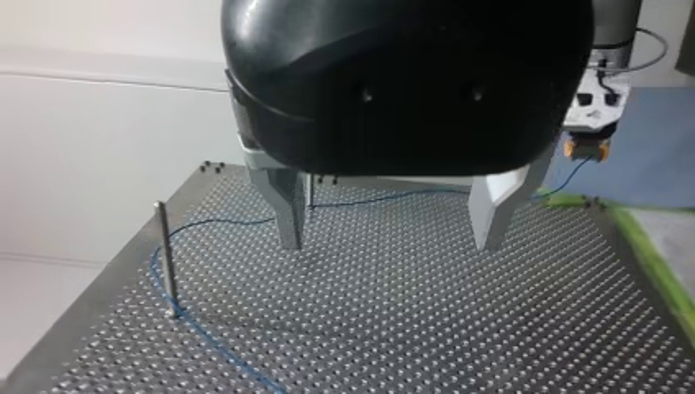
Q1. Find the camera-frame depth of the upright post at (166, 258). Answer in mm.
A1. Approx. 583 mm.

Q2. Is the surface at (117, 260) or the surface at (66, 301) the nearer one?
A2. The surface at (117, 260).

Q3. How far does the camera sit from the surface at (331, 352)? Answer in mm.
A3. Approx. 584 mm.

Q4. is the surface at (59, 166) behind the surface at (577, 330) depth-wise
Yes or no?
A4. Yes.

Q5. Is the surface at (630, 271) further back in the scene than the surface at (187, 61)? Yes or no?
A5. No.

